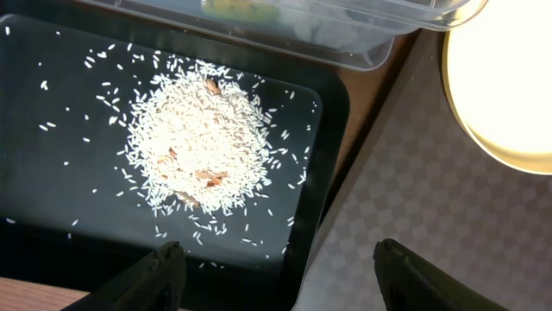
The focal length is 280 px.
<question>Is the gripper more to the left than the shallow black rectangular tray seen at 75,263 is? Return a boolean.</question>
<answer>False</answer>
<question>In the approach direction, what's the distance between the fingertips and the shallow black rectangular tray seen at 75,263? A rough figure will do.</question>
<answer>9 cm.</answer>
